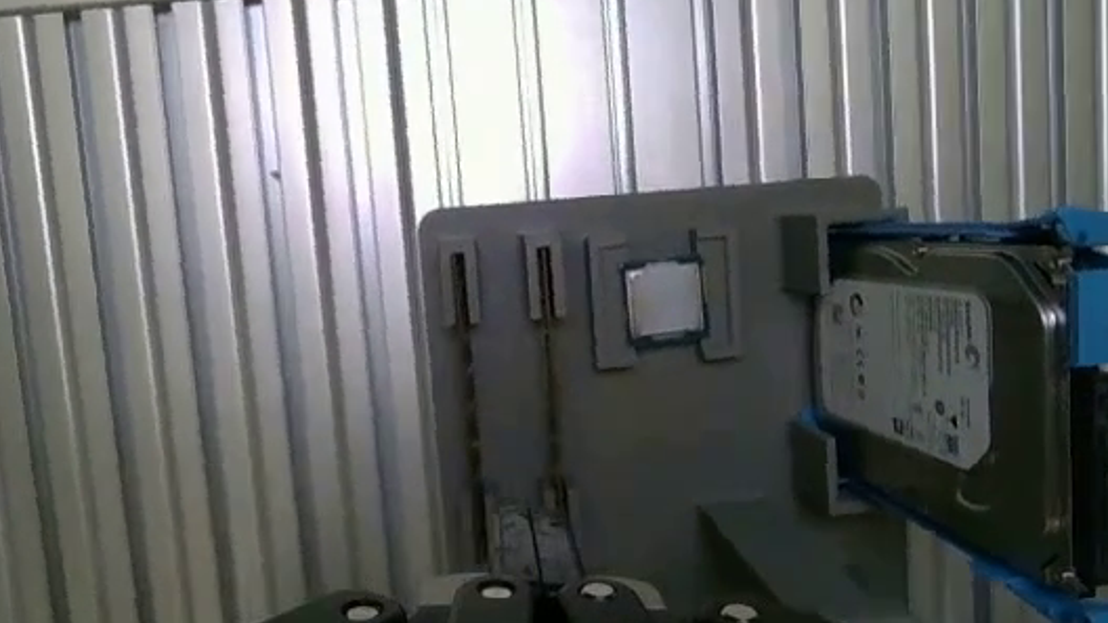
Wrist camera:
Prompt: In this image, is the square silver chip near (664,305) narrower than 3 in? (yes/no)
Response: Yes.

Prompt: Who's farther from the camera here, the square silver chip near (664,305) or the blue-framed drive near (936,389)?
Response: The square silver chip.

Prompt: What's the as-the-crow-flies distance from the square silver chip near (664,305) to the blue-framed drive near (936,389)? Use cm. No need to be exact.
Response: 11 cm.

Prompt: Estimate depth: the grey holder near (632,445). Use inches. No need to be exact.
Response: 15 in.

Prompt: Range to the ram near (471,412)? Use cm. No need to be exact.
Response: 37 cm.

